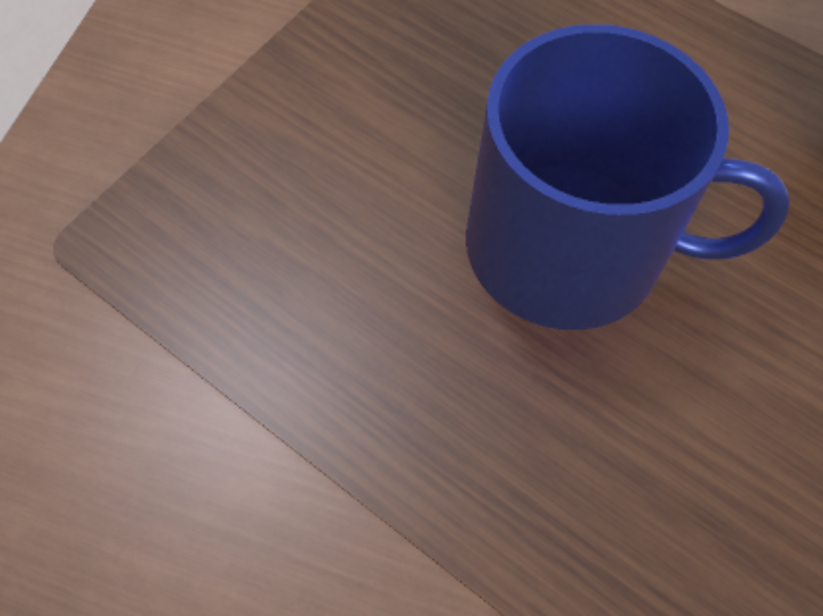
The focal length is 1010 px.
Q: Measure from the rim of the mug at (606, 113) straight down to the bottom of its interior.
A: 9.5 cm
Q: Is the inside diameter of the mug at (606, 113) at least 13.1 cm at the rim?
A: No
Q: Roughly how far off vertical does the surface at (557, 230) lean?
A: 0°
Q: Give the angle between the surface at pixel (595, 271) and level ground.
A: 90°
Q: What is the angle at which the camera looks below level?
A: 63°
